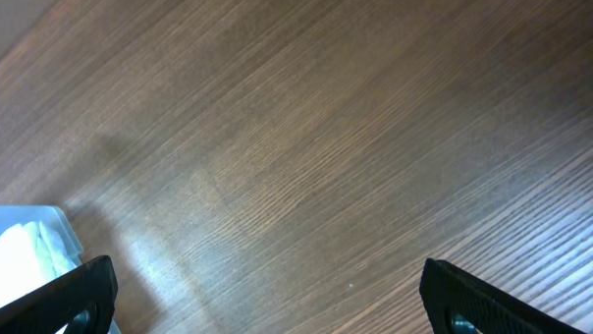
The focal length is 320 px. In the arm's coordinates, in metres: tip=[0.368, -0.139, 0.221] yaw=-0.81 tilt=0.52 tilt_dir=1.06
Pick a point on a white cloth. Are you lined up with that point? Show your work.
White cloth: at (25, 260)
Spot straight below the gripper: (315, 205)
Offset right in the image ≈ -0.290 m
Offset up in the image ≈ -0.058 m
Image right, in the arm's axes = (cos(yaw), sin(yaw)) = (cos(-0.81), sin(-0.81)) = (0.689, -0.724)
Image up, in the arm's axes = (-sin(yaw), cos(yaw)) = (0.724, 0.689)
Move = offset right × image right + offset up × image up = -0.290 × (0.689, -0.724) + (-0.058) × (0.724, 0.689) = (-0.242, 0.170) m
New position = tip + move = (0.368, -0.139) + (-0.242, 0.170) = (0.126, 0.031) m
Length of the move = √((-0.242)² + 0.170²) = 0.296 m
Lined up (within 0.02 m)? 0.296 ≥ 0.02, so no
